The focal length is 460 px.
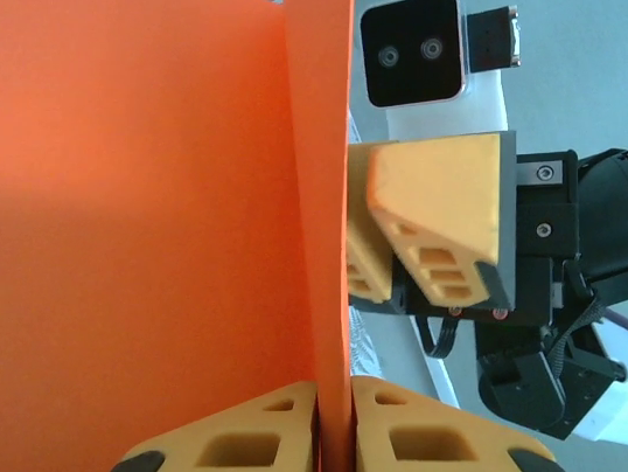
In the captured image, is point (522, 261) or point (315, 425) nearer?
point (315, 425)

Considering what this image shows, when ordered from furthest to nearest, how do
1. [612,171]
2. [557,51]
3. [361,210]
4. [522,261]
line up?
1. [557,51]
2. [612,171]
3. [522,261]
4. [361,210]

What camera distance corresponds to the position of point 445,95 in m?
0.176

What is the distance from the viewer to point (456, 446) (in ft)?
0.229

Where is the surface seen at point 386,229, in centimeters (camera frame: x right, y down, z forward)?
(1.9, -0.2, 11.6)

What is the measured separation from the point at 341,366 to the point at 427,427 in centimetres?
1.6

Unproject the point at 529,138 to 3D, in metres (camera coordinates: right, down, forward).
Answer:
(0.312, -0.141, 0.654)

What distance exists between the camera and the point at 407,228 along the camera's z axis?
11.5cm

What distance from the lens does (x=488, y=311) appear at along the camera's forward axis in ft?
0.525

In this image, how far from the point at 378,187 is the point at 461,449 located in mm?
60

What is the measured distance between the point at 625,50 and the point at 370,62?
59.7cm

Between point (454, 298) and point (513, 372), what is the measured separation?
12.9 centimetres

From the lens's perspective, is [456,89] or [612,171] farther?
[612,171]

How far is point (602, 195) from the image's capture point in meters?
0.215

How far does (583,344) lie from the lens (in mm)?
264

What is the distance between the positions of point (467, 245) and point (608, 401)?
8.13 inches

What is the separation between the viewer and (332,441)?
74mm

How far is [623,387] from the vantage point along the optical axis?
246 millimetres

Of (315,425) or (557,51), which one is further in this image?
(557,51)

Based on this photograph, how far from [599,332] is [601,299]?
0.055 m

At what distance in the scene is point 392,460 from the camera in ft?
0.199

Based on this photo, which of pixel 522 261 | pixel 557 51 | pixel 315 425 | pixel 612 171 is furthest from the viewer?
pixel 557 51

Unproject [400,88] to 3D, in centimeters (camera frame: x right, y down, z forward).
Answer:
(3.5, -5.9, 18.3)
